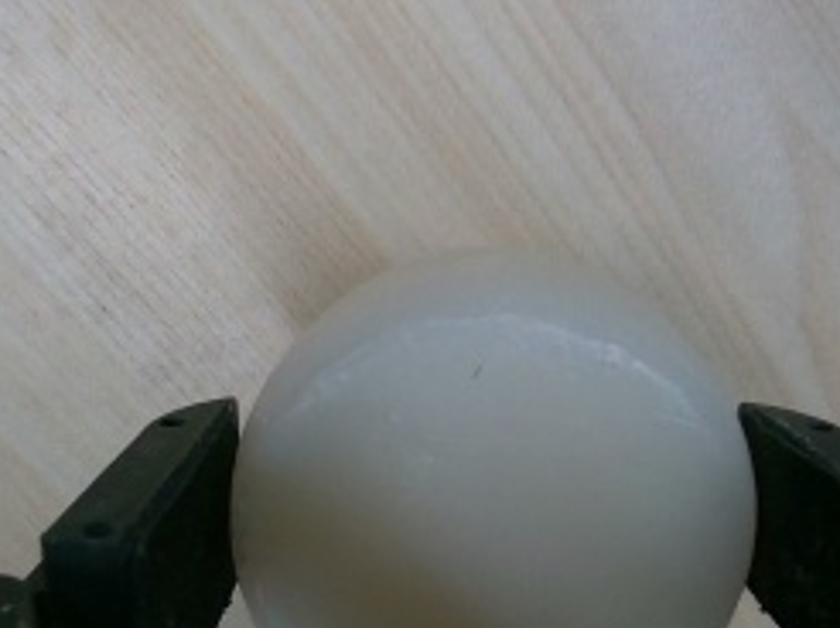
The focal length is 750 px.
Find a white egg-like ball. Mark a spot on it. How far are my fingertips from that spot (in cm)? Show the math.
Where the fingertips would meet: at (477, 445), depth ≈ 11.2 cm
White egg-like ball: at (496, 500), depth ≈ 7.5 cm
Ahead = object depth - fingertip depth = 7.5 - 11.2 = -3.7 cm
Right of the fingertips ≈ -0.1 cm
Down from the fingertips ≈ 0.3 cm
Distance = √(ahead² + right² + down²) = √((-3.7)² + (-0.1)² + 0.3²) = 3.7 cm
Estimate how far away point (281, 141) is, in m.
0.129
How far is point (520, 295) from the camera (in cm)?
7.5
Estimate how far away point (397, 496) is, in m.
0.076
